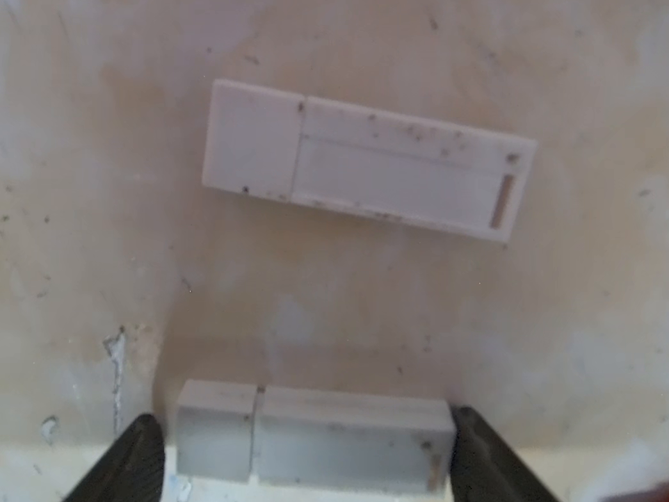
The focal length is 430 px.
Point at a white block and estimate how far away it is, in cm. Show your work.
Position in the image: (328, 440)
Edge pixels: (255, 434), (451, 450)
Size in the image = sqrt((451 - 255)^2 + (450 - 434)^2) = 197 px
Real size: about 4.0 cm
Distance from the camera = focal length * real size / size in the image = 430 * 4.0 / 197 = 8.7 cm
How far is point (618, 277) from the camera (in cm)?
8.8
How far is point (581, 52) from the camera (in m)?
0.08
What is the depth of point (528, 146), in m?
0.08
